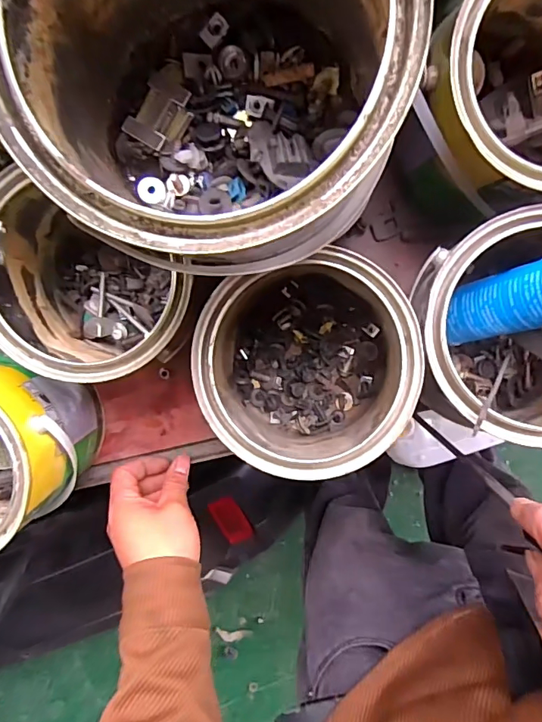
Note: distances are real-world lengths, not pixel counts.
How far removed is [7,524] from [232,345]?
0.803 ft

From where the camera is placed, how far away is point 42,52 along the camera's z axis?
21.7 centimetres

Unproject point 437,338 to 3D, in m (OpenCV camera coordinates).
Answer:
(0.115, -0.015, 0.331)

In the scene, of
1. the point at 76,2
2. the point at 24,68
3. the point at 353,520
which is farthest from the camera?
the point at 353,520

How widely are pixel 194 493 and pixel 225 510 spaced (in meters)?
0.076

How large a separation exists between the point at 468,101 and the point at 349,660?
506 millimetres

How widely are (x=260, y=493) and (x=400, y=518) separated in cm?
49.8

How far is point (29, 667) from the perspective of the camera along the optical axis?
140.2 cm

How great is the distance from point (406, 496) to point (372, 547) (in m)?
0.599

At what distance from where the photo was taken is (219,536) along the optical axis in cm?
93.6

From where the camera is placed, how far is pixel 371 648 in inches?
18.95

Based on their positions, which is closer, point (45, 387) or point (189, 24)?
point (189, 24)

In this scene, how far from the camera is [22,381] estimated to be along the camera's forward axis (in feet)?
1.340

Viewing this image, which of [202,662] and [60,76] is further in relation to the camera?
[202,662]

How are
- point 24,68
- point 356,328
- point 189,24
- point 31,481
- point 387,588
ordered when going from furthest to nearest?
point 387,588 → point 356,328 → point 31,481 → point 189,24 → point 24,68

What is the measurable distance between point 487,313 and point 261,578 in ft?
3.917

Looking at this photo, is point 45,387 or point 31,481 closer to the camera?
point 31,481

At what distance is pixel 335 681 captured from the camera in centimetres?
47.4

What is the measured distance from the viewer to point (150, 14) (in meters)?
0.275

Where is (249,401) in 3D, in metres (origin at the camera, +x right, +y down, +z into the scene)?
(-0.022, 0.041, 0.479)

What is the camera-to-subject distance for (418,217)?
46.1 centimetres

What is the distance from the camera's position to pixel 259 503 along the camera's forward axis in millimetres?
935

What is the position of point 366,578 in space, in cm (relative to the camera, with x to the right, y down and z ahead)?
(11.7, 26.9, 58.8)
